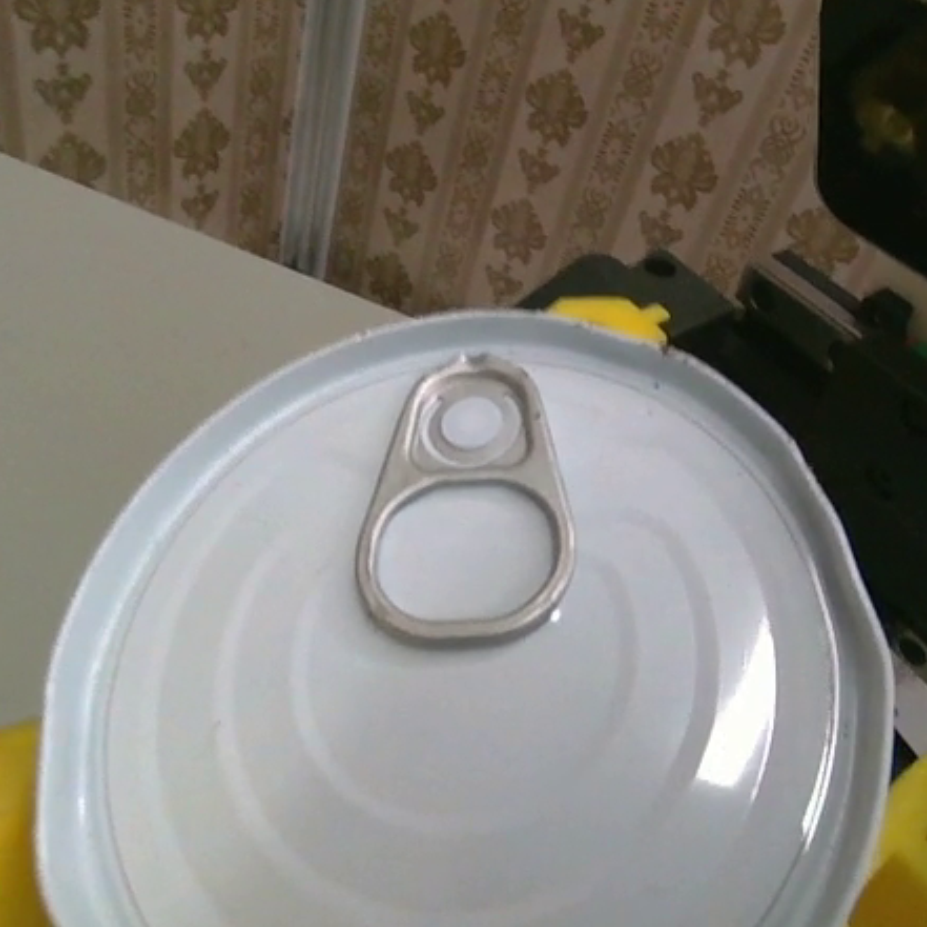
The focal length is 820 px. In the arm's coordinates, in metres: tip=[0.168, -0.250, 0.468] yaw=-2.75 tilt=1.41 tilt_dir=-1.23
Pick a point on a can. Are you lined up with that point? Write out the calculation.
Can: at (480, 631)
Where the gripper would land if lowered straight down: (579, 727)
Gap right in the picture ≈ -0.015 m
Gap up in the picture ≈ -0.006 m, after correcting for the viewing angle (in raw pixels, the point is above the landing spot)
Picture right, in the arm's axes = (cos(yaw), sin(yaw)) = (cos(-2.75), sin(-2.75)) = (-0.924, -0.382)
Picture up, in the arm's axes = (-sin(yaw), cos(yaw)) = (0.382, -0.924)
Move = gap right × picture right + gap up × picture up = -0.015 × (-0.924, -0.382) + (-0.006) × (0.382, -0.924) = (0.012, 0.011) m
Goal = tip + move = (0.168, -0.250) + (0.012, 0.011) = (0.180, -0.239) m
Distance to move = √(0.012² + 0.011²) = 0.016 m
Lined up (within 0.02 m)? 0.016 < 0.02, so yes
